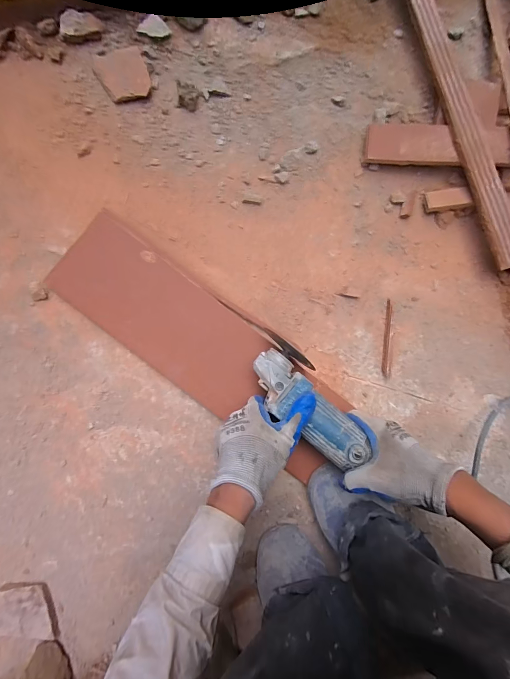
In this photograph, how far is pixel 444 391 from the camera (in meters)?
0.519

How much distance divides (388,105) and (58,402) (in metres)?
0.668

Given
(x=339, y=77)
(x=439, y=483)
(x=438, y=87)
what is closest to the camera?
(x=439, y=483)

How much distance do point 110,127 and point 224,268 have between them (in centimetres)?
27.5

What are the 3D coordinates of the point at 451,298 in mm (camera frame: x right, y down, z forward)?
(302, -64, 523)

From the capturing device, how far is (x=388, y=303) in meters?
0.524

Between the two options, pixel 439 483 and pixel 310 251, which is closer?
pixel 439 483

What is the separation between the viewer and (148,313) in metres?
0.502

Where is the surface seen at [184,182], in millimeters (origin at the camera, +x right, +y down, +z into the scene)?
(-108, -242, 523)

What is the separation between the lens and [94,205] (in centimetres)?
52.8

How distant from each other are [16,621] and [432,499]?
1.932 ft

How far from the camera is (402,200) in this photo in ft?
1.711

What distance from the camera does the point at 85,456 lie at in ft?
1.648

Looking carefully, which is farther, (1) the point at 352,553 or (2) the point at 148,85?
(2) the point at 148,85

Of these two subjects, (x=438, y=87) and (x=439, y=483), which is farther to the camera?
(x=438, y=87)

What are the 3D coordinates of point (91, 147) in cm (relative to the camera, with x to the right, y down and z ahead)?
(-24.9, -29.2, 51.9)

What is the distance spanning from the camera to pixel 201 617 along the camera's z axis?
0.300m

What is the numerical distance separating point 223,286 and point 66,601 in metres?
0.521

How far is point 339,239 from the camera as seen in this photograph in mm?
526

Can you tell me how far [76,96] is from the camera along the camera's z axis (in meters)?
0.529

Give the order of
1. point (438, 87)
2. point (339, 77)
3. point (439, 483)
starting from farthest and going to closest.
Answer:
point (339, 77) > point (438, 87) > point (439, 483)

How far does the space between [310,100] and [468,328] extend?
0.431 meters

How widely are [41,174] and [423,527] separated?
801mm
